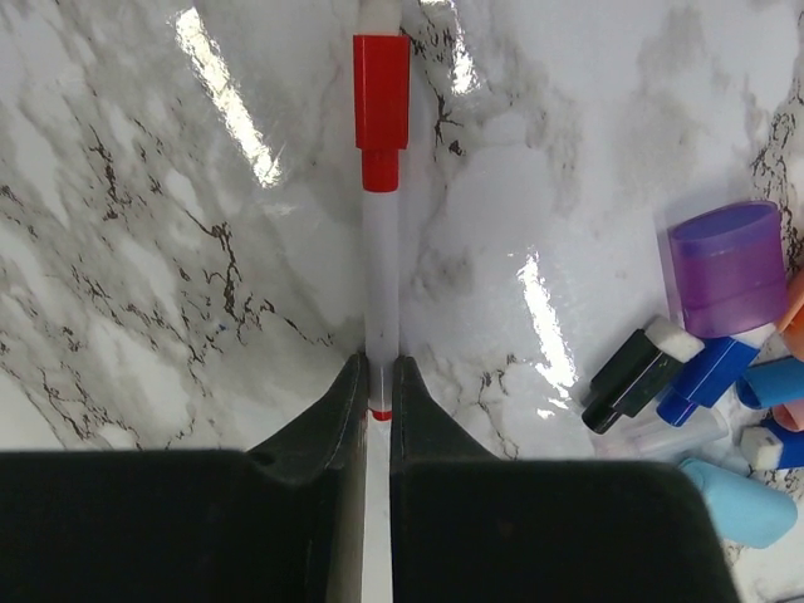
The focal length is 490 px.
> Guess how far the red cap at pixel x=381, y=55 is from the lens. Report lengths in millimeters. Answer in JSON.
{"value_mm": 102}
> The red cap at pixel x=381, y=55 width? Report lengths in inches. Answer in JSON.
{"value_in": 0.4}
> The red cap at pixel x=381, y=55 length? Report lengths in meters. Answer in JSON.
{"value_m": 0.034}
